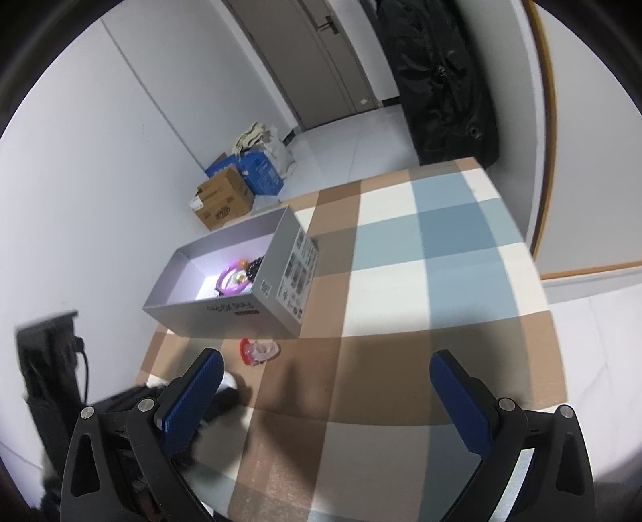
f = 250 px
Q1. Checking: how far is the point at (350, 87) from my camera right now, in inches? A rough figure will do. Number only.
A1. 71

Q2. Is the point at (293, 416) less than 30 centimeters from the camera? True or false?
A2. true

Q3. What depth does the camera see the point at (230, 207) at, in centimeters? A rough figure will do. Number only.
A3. 109

